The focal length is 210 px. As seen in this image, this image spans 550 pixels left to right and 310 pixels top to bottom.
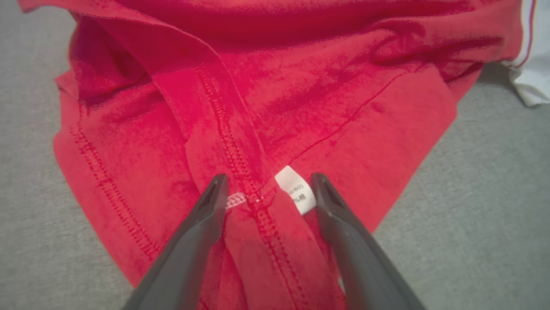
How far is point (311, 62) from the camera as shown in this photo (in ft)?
0.414

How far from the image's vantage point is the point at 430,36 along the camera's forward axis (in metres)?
0.116

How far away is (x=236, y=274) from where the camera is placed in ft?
0.321

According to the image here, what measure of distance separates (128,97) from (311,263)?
0.432 feet

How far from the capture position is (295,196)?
0.104 metres

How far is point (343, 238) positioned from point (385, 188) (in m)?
0.050

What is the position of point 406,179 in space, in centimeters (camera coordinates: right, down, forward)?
(6.9, 0.7, 10.9)

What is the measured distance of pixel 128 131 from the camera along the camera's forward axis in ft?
0.380

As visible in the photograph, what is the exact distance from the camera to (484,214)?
121mm

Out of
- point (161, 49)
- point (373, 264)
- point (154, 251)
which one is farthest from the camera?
point (161, 49)

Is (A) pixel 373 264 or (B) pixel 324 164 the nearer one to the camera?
(A) pixel 373 264

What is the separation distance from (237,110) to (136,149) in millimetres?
59

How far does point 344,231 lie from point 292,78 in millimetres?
91

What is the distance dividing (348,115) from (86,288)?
0.161 meters

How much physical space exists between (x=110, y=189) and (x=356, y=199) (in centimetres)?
12.5

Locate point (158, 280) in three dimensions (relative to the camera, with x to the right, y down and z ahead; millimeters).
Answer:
(-32, 31, 57)

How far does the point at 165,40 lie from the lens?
11.5 centimetres

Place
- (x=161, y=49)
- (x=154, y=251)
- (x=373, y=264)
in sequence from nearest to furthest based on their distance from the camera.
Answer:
(x=373, y=264)
(x=154, y=251)
(x=161, y=49)

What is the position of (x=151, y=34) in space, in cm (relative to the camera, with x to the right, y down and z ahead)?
(-6.7, -7.1, 11.1)

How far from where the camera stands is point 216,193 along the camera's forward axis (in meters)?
0.090

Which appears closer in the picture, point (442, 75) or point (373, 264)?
point (373, 264)

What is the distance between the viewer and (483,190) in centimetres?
12.6
